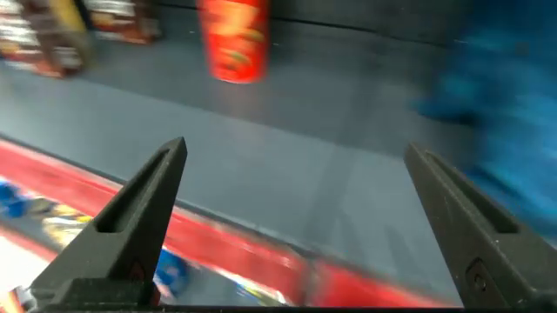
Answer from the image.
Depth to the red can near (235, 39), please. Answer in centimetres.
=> 35.6
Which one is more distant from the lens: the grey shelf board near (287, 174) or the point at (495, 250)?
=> grey shelf board near (287, 174)
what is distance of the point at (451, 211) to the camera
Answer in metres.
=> 0.091
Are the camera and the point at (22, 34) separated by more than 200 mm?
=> Yes
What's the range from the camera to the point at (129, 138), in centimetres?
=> 32.2
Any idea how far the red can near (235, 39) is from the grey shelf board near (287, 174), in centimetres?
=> 19.0
